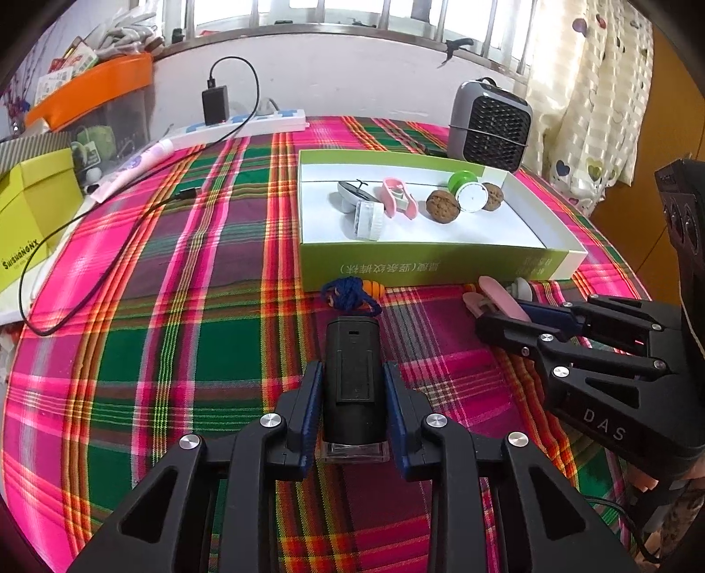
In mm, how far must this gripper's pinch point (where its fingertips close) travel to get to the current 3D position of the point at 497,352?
87

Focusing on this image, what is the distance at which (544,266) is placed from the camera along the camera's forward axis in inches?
6.78

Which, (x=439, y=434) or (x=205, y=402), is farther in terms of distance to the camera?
(x=205, y=402)

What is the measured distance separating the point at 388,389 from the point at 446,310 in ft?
0.26

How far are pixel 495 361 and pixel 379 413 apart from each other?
3.23 inches

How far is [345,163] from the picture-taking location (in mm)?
235

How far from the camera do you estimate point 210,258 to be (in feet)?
0.56

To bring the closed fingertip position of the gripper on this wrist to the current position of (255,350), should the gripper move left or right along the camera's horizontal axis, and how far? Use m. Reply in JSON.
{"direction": "left", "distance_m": 0.050}

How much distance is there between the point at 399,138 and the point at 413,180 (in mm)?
192

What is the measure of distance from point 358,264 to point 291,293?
0.04 meters

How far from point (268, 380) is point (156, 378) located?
65 mm

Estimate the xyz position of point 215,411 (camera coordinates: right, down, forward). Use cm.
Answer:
(-6.5, 5.3, 10.9)

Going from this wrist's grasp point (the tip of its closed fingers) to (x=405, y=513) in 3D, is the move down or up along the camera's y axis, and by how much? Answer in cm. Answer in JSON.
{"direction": "down", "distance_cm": 5.6}

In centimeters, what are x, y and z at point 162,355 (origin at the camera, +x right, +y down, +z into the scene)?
(-10.6, 3.1, 12.3)

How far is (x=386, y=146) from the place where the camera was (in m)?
0.35

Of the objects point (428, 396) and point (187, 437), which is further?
point (428, 396)

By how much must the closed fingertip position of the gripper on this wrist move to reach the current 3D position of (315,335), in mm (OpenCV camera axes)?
(-19, -16, 11)

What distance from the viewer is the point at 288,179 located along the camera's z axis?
0.25 metres

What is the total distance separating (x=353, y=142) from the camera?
1.134ft

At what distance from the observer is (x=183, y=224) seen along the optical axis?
0.20m

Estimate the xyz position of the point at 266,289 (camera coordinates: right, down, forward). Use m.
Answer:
(-0.051, -0.006, 0.158)

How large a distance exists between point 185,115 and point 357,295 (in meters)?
0.61

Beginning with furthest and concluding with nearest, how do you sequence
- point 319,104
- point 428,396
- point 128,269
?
point 319,104 → point 128,269 → point 428,396

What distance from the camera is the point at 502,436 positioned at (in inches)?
4.36

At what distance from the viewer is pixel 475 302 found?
155 mm

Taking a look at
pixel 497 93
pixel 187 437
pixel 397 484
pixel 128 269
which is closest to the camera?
pixel 187 437

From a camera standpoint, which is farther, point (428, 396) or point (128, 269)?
point (128, 269)
